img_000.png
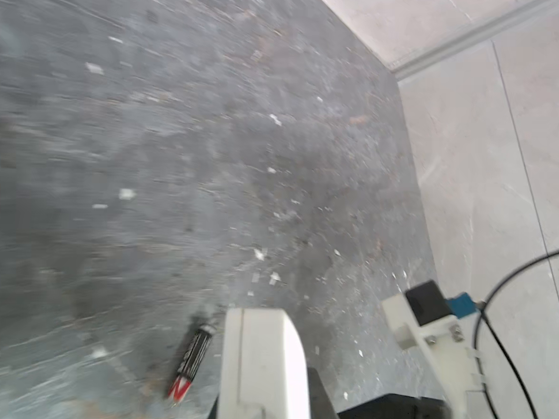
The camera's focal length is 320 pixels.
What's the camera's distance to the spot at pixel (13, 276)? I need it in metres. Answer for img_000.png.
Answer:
approximately 0.134 metres
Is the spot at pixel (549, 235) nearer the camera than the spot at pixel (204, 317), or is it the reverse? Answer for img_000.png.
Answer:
the spot at pixel (204, 317)
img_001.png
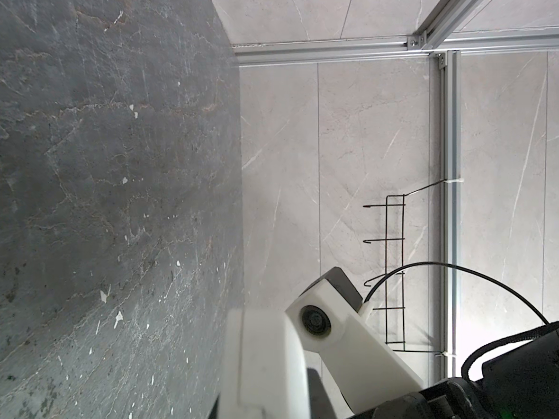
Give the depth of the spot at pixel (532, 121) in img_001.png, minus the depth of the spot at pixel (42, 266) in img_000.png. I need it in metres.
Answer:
0.590 metres
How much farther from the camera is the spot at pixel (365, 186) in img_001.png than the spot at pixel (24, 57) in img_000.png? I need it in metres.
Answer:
0.609 metres
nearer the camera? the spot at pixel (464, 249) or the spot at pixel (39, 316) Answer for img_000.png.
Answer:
the spot at pixel (39, 316)
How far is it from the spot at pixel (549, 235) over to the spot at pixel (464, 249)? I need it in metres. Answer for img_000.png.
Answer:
approximately 0.141 metres
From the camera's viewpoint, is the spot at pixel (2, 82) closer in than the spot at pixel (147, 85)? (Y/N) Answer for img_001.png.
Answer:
Y
